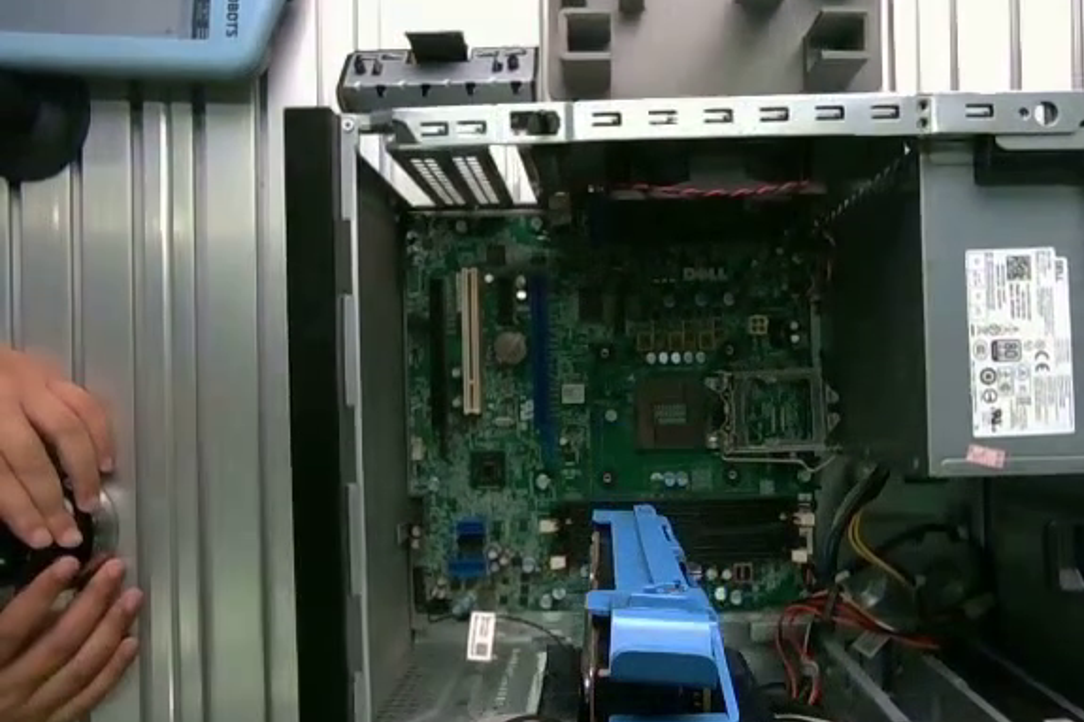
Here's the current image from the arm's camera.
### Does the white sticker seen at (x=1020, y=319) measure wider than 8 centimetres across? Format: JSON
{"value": false}

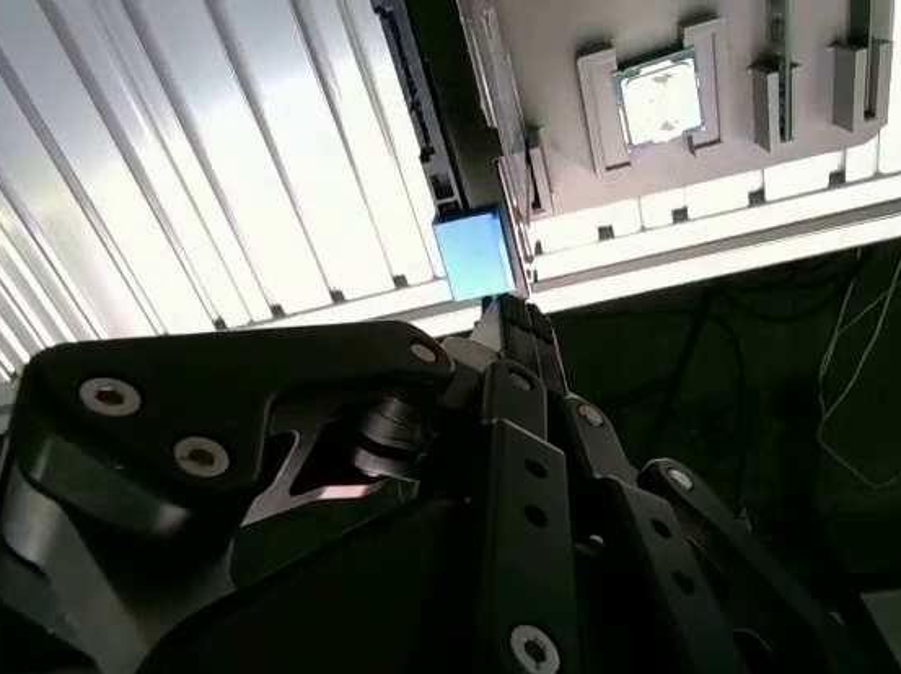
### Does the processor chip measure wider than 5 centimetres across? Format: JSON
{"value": false}

